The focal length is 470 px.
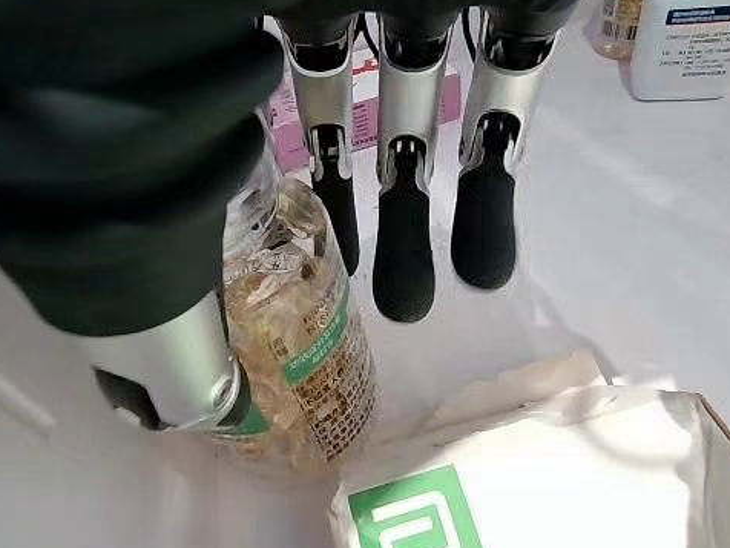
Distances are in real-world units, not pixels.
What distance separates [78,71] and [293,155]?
0.702 ft

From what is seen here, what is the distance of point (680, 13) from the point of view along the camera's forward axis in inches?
8.09

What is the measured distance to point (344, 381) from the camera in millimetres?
124

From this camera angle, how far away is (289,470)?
0.135m

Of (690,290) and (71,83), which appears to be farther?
(690,290)

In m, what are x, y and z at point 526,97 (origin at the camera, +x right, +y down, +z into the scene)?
(0.038, -0.041, 0.109)

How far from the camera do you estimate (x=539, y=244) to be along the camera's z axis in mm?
181

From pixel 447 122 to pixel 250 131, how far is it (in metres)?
0.222

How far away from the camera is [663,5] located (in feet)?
0.683

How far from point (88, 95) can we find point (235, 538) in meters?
0.134

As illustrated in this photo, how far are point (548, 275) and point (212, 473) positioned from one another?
0.437 ft

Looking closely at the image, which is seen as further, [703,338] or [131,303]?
[703,338]

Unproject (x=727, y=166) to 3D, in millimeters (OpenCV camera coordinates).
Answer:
(147, -43, 187)

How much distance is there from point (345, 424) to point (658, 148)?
0.595ft

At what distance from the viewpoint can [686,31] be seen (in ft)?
0.684

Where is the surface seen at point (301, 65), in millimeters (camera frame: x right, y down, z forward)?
(-15, -48, 110)

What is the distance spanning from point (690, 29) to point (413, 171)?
0.178 meters

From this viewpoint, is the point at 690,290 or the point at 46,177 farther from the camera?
the point at 690,290

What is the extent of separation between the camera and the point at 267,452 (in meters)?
0.128

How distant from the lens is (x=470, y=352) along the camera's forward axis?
6.13 inches

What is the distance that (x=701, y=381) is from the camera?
130mm
